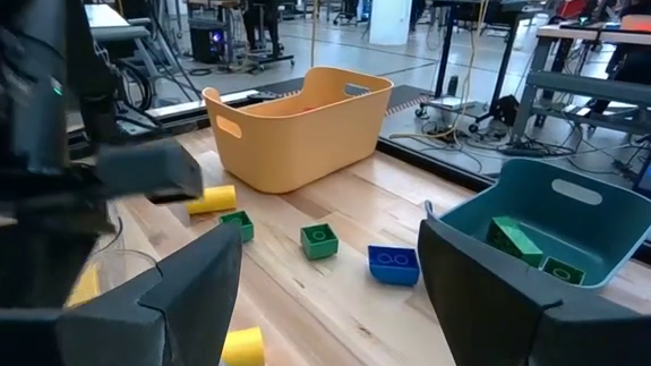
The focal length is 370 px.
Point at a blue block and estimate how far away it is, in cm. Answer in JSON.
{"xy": [392, 261], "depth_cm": 35.5}
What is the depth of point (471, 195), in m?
0.504
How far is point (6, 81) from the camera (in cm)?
14.7
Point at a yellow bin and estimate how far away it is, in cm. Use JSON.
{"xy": [298, 136], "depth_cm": 46.4}
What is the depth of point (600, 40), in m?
2.225
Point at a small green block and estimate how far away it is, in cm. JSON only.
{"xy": [318, 238], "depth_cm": 38.6}
